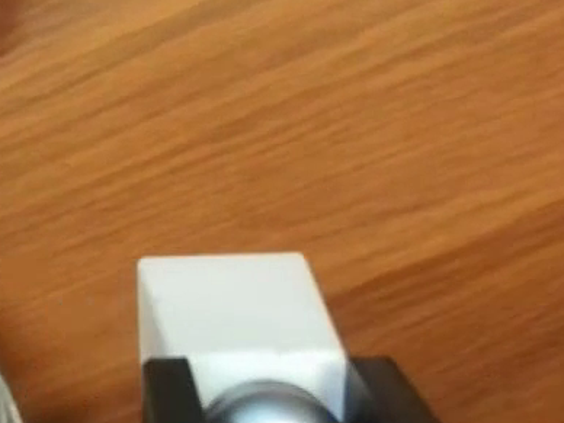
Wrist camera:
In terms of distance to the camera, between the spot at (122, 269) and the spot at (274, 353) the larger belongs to the spot at (122, 269).
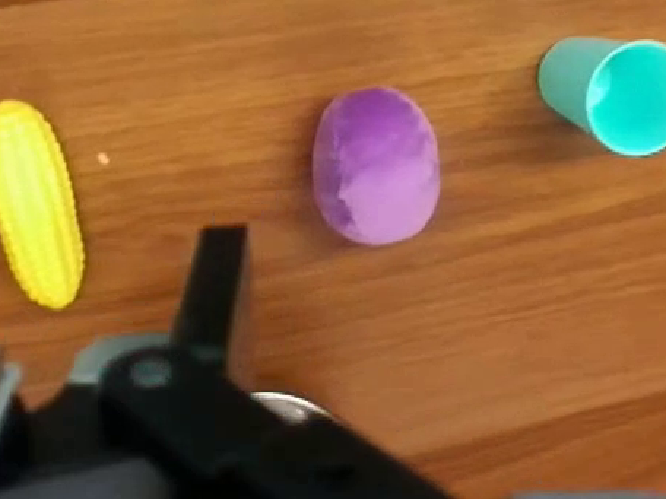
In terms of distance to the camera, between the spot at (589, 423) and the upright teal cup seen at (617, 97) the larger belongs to the spot at (589, 423).
